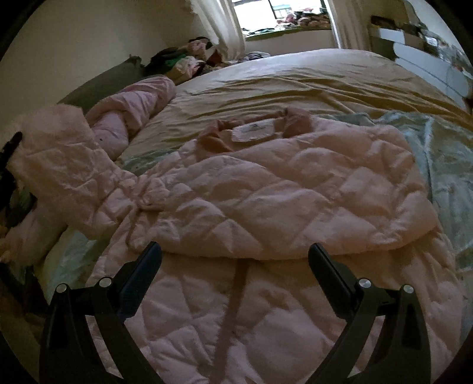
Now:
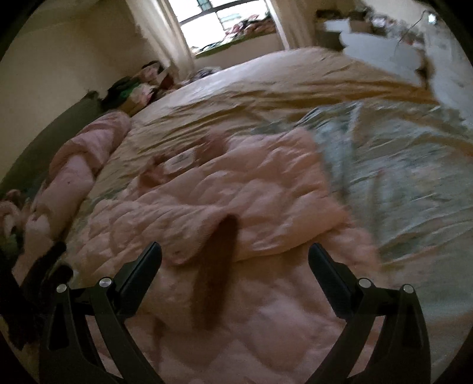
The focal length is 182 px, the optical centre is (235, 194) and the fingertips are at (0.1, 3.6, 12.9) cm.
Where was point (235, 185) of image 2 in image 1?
[342, 168]
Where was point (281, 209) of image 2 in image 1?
[394, 204]
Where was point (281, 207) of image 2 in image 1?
[394, 202]
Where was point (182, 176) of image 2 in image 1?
[267, 144]
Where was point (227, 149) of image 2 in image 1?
[314, 128]
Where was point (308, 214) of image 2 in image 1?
[421, 212]
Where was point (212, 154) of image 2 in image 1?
[300, 129]
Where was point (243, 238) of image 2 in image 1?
[363, 229]
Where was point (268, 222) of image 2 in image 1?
[384, 214]
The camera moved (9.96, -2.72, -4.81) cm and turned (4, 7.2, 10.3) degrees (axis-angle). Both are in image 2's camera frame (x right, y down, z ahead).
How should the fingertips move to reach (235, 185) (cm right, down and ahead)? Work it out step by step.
Match in image 1: (342, 168)
Lens distortion: too large to triangulate
Depth ~ 25.3 cm
Right of the camera = (x - centre x) * depth / focal length = (235 - 235) * 25.3 / 182 = 0.0 cm
Down from the camera = (y - centre y) * depth / focal length = (185 - 194) * 25.3 / 182 = -1.3 cm
From the fingertips = (right, down, depth) - fingertips = (0.0, -1.3, 25.3) - (0.1, 3.6, 12.9) = (-0.1, -4.9, 12.4) cm
Between the fingers? no
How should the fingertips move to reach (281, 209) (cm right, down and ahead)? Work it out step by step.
Match in image 1: (394, 204)
Lens distortion: too large to triangulate
Depth ~ 20.7 cm
Right of the camera ~ 5.4 cm
Down from the camera ~ 1.8 cm
From the fingertips = (right, down, depth) - fingertips = (5.4, 1.8, 20.7) - (0.1, 3.6, 12.9) = (5.3, -1.8, 7.8) cm
Between the fingers? no
